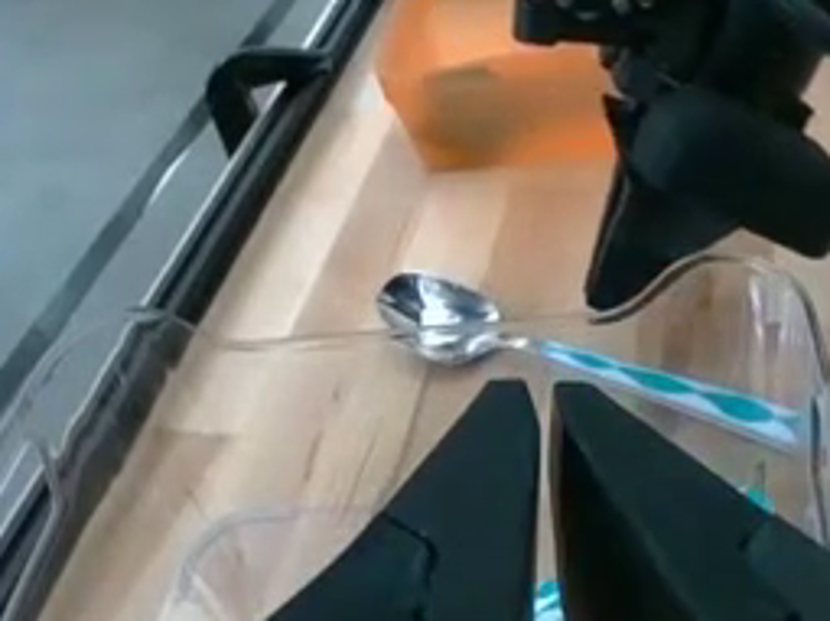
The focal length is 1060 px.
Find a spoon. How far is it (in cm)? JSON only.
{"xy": [441, 313], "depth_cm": 46.0}
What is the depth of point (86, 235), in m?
2.217
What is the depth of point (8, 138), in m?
2.645
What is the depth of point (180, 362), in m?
0.506
